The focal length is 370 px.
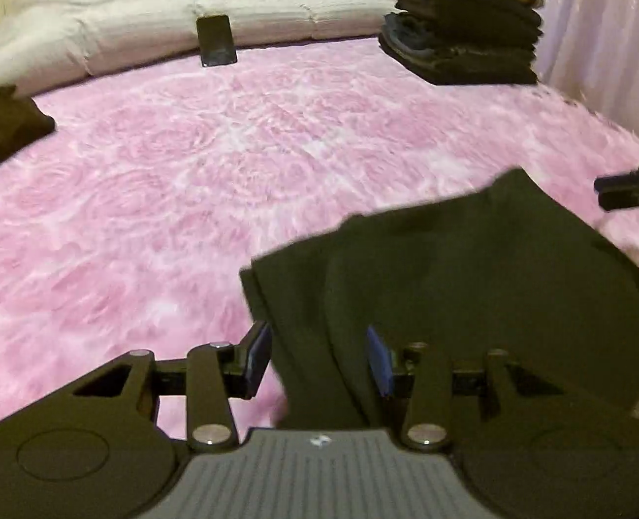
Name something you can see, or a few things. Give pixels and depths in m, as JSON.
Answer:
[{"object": "pink plush blanket", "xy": [179, 182], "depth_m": 0.365}]

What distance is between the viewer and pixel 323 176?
0.391 metres

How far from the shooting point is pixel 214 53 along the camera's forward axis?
26.42 inches

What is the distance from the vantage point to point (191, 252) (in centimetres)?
29.2

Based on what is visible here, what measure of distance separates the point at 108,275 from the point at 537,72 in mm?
1635

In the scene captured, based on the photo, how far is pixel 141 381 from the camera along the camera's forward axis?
3.04 inches

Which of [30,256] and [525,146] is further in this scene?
[525,146]

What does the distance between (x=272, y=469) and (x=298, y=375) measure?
13.6cm

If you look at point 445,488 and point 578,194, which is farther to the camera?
point 578,194

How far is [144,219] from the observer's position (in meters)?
0.318

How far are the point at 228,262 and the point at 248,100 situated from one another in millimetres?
353

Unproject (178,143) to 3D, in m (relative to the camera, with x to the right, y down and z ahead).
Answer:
(-0.181, -0.147, 0.428)

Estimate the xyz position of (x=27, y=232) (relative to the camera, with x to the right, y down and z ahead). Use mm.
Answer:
(-302, -23, 290)

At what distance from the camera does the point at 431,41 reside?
0.640 m

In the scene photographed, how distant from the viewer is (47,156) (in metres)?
0.395

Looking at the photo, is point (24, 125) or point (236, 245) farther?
point (24, 125)

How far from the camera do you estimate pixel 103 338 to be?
0.727ft

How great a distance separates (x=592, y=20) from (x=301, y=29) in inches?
44.73
